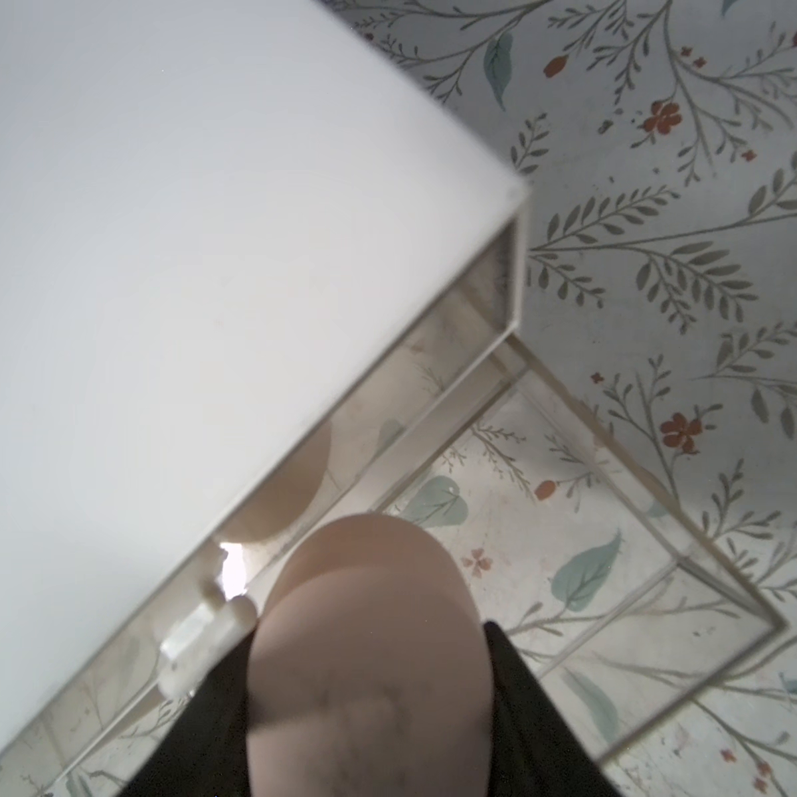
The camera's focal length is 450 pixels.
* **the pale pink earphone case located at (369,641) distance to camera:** 7.2 cm
